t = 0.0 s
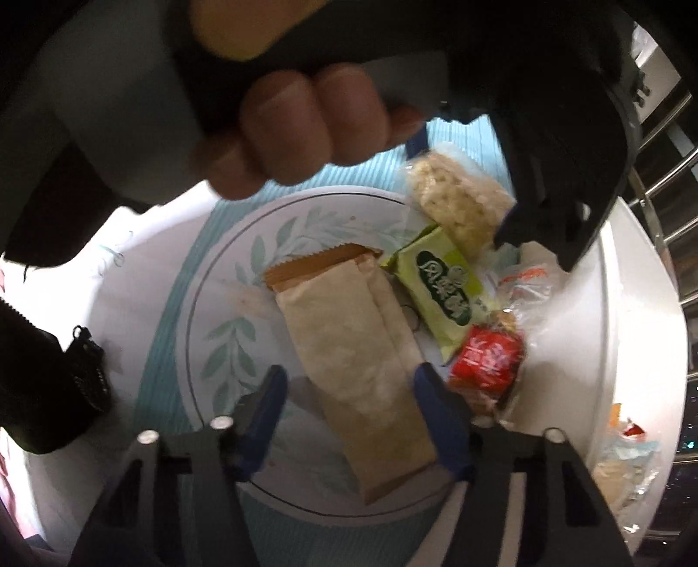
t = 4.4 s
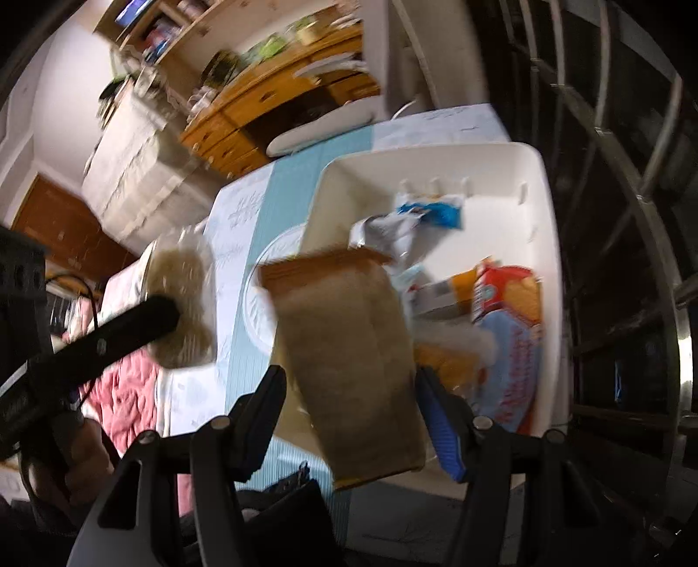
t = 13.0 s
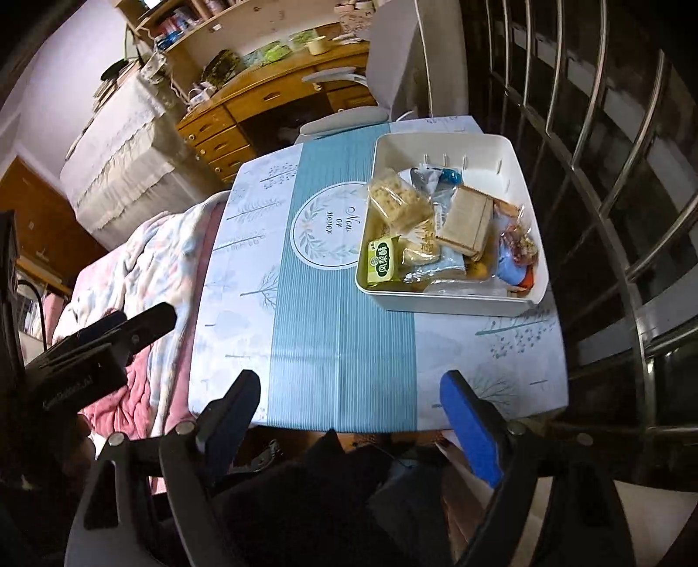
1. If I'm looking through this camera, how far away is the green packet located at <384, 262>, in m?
About 0.330 meters.
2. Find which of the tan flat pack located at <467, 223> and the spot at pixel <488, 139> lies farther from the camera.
The more distant is the spot at pixel <488, 139>.
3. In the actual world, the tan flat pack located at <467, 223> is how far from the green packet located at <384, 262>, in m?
About 0.119 meters apart.
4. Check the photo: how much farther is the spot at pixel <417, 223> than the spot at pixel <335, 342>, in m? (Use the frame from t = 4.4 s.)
The spot at pixel <417, 223> is 0.163 meters farther back.
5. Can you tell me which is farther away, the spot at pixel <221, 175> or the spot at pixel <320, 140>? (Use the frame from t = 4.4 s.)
The spot at pixel <221, 175> is further.
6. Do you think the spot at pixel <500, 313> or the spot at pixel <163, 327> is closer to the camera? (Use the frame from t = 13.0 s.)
The spot at pixel <163, 327> is nearer the lens.
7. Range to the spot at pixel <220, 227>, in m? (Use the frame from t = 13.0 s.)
I'd estimate 0.591 meters.
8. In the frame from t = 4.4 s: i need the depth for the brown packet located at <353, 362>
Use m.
I'd estimate 0.113 meters.
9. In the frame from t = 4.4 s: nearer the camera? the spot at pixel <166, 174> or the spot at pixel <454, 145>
The spot at pixel <454, 145> is the nearer one.
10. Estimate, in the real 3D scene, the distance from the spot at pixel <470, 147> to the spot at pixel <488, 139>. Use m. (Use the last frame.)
Somewhere around 0.042 meters.
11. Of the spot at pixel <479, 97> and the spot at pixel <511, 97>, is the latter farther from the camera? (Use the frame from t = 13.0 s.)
no
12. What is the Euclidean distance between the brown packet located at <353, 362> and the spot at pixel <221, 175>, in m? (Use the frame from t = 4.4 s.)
About 1.732 meters, straight-line.
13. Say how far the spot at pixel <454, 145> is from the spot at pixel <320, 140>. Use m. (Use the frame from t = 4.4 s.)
They're about 0.329 meters apart.
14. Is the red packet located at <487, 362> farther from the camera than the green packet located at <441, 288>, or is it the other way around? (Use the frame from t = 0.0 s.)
My answer is the green packet.
